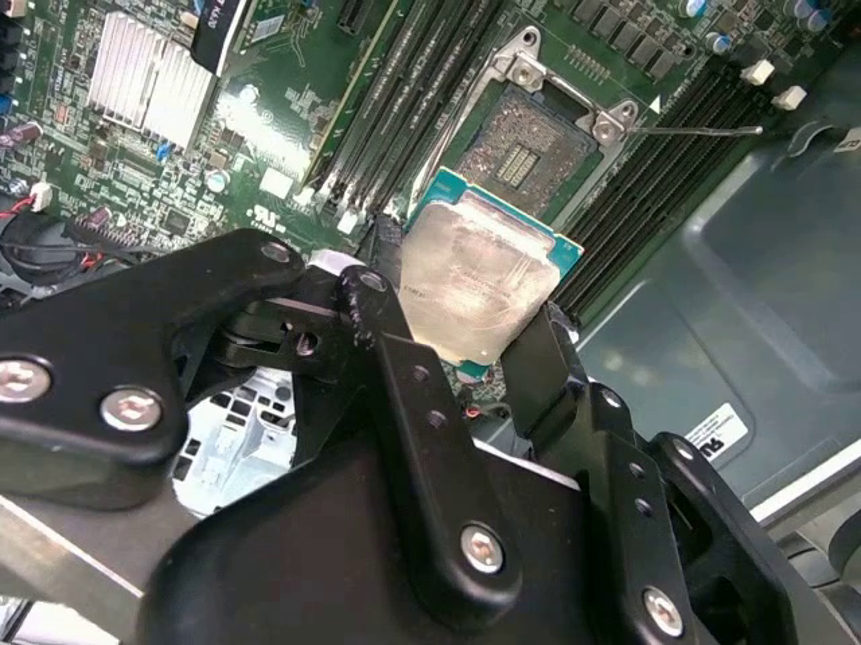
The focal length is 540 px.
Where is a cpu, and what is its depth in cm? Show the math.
Position in the image: (478, 276)
Opposite edges: (404, 236), (533, 315)
Apparent size = √((533 − 404)² + (315 − 236)²) = 151 px
True size ≈ 4.2 cm
Distance = focal length × true size / apparent size = 540 × 4.2 / 151 = 15.0 cm
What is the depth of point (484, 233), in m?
0.136
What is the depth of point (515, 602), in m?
0.065
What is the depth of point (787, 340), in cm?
19.5
